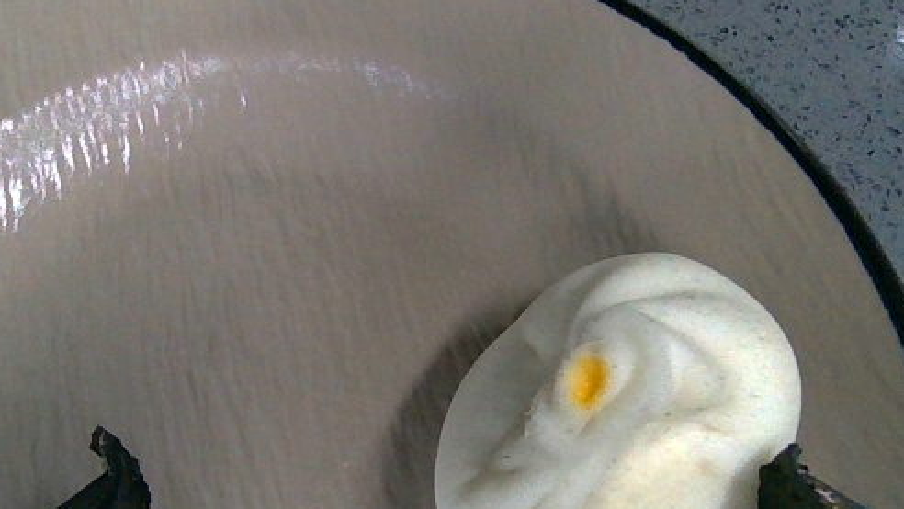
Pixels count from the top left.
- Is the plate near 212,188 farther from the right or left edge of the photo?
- Right.
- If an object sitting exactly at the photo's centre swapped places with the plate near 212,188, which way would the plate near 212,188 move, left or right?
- Right.
